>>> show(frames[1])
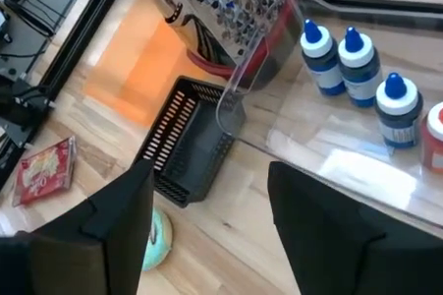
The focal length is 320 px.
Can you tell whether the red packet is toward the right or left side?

left

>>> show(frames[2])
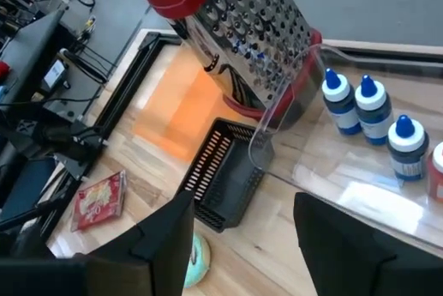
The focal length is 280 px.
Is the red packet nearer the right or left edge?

left

